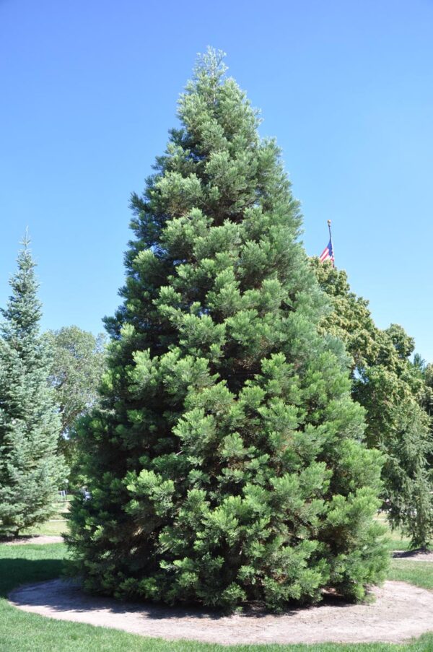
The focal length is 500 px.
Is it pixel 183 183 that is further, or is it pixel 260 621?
pixel 183 183

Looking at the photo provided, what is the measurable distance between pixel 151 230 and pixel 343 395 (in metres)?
4.47

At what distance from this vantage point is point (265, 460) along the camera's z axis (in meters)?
6.95

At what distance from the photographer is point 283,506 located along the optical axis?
21.9ft

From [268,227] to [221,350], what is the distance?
2.28 metres

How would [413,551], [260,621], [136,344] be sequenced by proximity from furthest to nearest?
[413,551] → [136,344] → [260,621]

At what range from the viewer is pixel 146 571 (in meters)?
7.79

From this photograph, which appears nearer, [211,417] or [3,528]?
[211,417]

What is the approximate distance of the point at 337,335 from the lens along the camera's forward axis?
2258 cm

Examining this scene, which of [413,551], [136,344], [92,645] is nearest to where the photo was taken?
[92,645]

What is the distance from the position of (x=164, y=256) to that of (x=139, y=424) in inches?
122

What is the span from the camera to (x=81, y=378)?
120 feet

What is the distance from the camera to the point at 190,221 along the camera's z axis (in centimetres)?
851

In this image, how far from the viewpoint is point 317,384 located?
753 cm

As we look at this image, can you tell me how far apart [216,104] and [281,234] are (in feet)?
11.5

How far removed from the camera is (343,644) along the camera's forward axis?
17.0 feet

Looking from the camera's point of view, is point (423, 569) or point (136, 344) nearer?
point (136, 344)

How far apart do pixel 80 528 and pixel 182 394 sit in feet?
9.17

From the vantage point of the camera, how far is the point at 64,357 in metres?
36.4

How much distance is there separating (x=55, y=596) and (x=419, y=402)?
938 inches

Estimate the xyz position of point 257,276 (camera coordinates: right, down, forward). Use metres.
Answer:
(0.71, -0.85, 8.51)

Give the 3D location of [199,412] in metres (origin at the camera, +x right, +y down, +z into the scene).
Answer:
(-0.24, 1.22, 7.01)

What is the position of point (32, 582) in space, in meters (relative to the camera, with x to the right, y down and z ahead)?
(-3.56, 4.97, 9.66)
